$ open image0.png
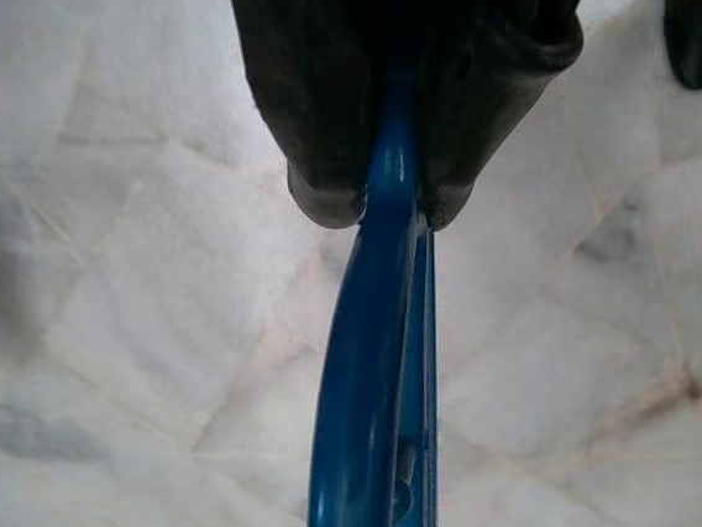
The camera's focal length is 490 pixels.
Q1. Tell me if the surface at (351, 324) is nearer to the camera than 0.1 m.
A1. yes

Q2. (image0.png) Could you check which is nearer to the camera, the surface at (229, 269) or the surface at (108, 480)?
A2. Going with the surface at (229, 269).

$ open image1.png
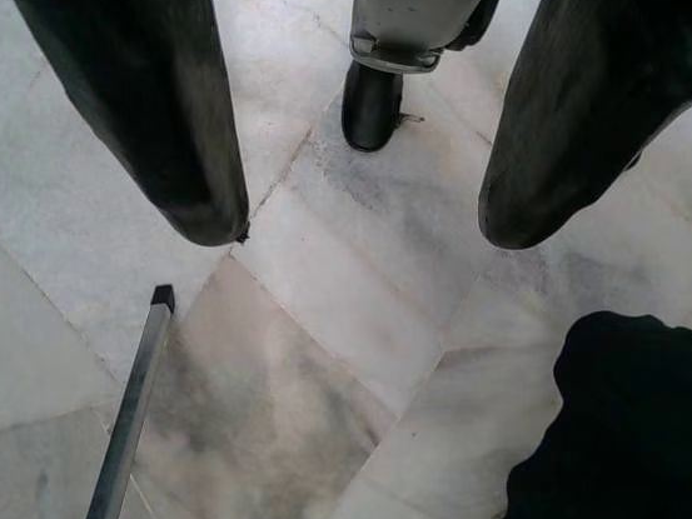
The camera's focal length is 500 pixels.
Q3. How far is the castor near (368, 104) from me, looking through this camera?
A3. 0.581 m from the camera.

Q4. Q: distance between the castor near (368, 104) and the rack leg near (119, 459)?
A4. About 0.446 m, straight-line.

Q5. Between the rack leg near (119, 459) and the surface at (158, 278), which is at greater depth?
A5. The surface at (158, 278) is the more distant one.

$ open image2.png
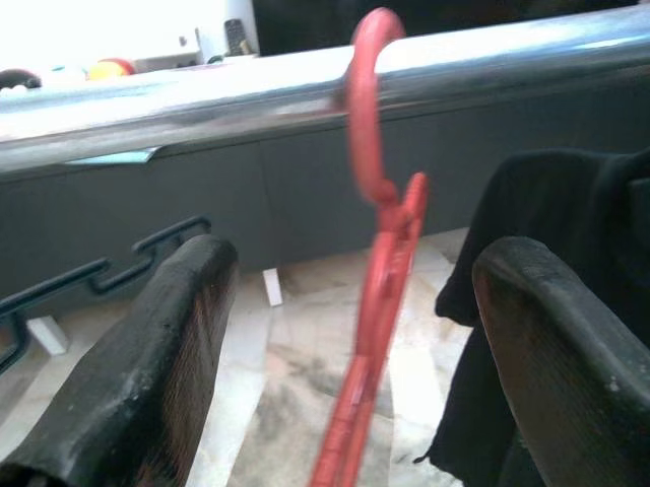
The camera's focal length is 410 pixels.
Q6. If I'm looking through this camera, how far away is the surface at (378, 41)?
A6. Depth: 0.109 m.

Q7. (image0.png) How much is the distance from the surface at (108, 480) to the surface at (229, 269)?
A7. Straight line: 0.424 m.

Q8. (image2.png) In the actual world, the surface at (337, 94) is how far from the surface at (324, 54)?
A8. That's roughly 0.013 m.

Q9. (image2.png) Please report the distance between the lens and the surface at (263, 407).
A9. I'd say 0.882 m.

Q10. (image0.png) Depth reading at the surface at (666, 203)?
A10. About 0.600 m.

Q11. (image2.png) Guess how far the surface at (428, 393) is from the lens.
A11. 0.887 m from the camera.

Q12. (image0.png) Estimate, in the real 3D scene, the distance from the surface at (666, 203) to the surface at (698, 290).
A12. I get 0.123 m.

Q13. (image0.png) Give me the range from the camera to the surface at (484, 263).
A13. 0.636 m or so.

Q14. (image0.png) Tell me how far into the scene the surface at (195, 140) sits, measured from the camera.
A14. It's roughly 0.636 m from the lens.

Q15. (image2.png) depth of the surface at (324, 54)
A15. The surface at (324, 54) sits about 0.120 m away.

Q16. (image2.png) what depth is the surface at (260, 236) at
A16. The camera is 0.878 m from the surface at (260, 236).

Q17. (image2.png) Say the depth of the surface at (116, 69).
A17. I'd estimate 0.852 m.

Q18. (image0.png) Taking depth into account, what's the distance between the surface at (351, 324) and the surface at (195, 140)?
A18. ~0.629 m

